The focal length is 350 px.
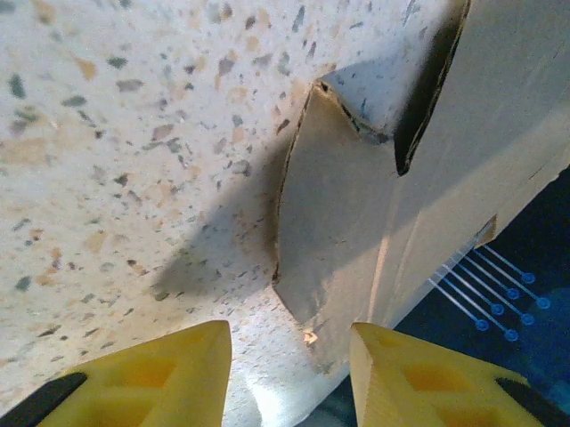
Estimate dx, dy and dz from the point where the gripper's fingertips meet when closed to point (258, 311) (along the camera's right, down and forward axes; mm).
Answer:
(-11, 2, 35)

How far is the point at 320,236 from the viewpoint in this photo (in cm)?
10.0

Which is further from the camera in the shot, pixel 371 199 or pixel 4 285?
pixel 371 199

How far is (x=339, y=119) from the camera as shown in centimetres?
7.3

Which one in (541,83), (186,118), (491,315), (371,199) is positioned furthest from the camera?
(491,315)

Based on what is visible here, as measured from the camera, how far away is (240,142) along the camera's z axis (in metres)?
0.066

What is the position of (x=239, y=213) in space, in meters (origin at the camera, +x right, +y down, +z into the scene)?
(-0.011, 0.000, 0.080)

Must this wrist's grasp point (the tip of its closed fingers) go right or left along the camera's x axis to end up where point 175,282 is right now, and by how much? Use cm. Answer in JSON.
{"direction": "left", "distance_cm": 2.7}

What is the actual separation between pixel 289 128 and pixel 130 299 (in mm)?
50

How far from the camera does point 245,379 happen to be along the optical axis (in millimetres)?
175

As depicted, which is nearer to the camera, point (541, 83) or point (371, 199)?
point (371, 199)

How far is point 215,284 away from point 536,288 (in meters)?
0.651

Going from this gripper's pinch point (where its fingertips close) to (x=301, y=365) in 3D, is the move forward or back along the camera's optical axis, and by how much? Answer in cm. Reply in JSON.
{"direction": "forward", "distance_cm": 15.4}

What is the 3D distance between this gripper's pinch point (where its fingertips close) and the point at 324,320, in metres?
0.082

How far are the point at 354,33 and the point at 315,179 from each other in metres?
0.031

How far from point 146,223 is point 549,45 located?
17.8 centimetres

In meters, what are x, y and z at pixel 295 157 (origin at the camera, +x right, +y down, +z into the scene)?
(0.002, -0.011, 0.071)

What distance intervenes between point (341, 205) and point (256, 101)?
0.144 feet

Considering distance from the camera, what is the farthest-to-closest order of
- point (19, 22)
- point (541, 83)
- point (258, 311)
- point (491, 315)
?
point (491, 315), point (541, 83), point (258, 311), point (19, 22)

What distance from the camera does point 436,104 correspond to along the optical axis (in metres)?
0.092

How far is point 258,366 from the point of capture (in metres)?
0.177

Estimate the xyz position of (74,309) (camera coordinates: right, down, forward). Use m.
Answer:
(-0.040, 0.018, 0.065)

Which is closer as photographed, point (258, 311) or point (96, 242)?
point (96, 242)

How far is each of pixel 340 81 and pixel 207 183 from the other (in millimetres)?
36

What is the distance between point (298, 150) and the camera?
71 millimetres

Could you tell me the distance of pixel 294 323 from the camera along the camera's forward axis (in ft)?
0.551

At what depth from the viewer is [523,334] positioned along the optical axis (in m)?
0.552
